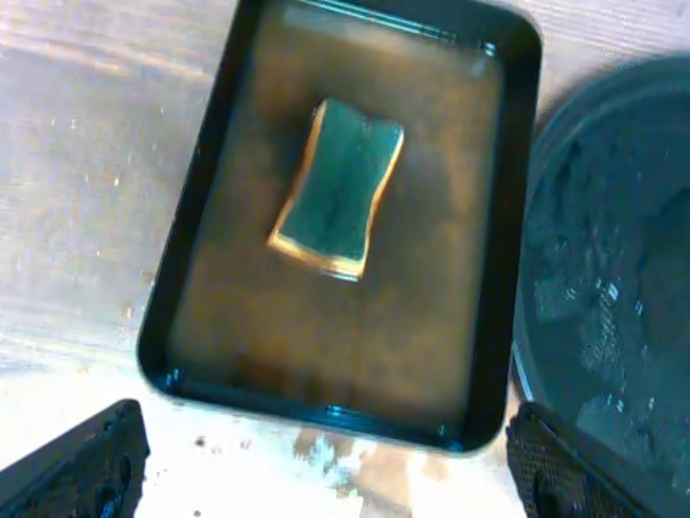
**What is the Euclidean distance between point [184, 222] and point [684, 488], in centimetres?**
33.6 centimeters

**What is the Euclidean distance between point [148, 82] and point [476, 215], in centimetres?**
22.4 centimeters

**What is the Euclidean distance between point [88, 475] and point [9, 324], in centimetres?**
22.2 centimeters

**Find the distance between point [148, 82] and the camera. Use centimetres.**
28.7 centimeters

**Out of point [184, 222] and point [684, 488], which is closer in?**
Point [184, 222]

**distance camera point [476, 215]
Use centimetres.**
30.4 centimeters

